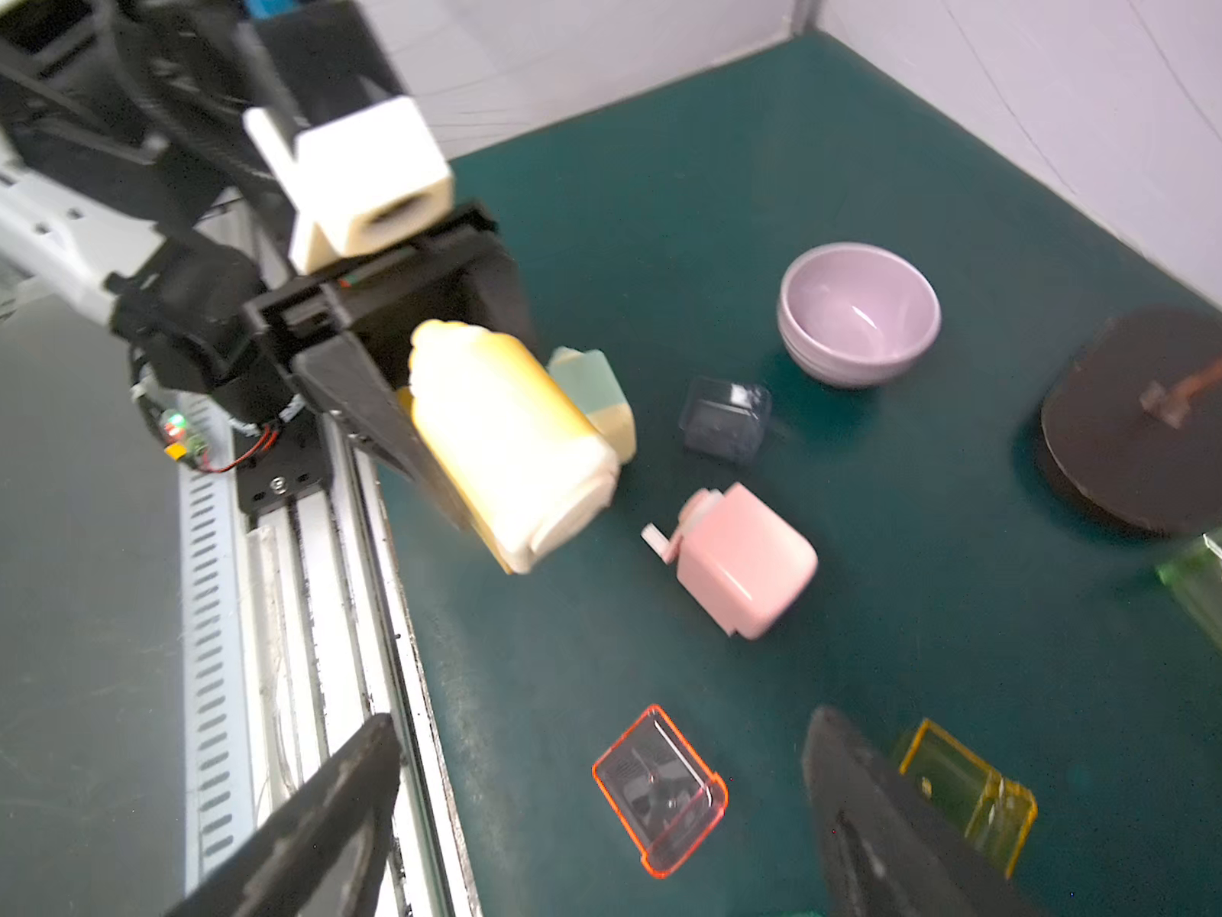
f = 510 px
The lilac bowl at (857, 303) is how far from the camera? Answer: 43 centimetres.
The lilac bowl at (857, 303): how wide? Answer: 11 centimetres.
